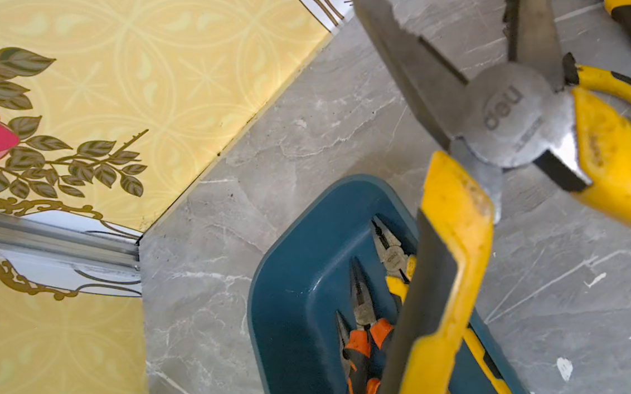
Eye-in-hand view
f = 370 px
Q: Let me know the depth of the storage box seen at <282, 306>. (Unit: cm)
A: 34.6 cm or so.
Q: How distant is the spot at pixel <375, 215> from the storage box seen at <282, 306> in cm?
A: Approximately 11.5 cm.
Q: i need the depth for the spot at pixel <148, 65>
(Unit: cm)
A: It's roughly 50.0 cm from the lens.
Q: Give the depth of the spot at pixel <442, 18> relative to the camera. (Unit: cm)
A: Around 37.4 cm.
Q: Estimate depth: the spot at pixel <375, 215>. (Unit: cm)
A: I'd estimate 32.9 cm.
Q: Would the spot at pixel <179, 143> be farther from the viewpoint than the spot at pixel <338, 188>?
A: Yes.
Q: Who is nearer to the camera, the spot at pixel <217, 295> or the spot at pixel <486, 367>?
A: That's the spot at pixel <486, 367>.
